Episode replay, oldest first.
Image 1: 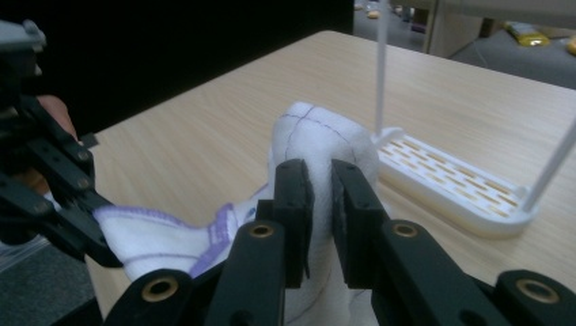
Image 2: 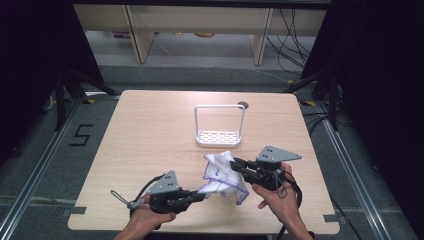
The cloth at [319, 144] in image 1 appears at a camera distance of 12.0cm.
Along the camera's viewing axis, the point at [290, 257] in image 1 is 7.6cm out.
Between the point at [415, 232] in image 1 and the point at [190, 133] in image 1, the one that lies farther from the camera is the point at [190, 133] in image 1.
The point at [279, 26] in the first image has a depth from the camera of 122.0cm.
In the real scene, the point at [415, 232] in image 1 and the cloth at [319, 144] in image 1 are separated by 5.9cm, point to point.
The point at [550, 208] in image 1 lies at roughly 27.3cm from the camera.
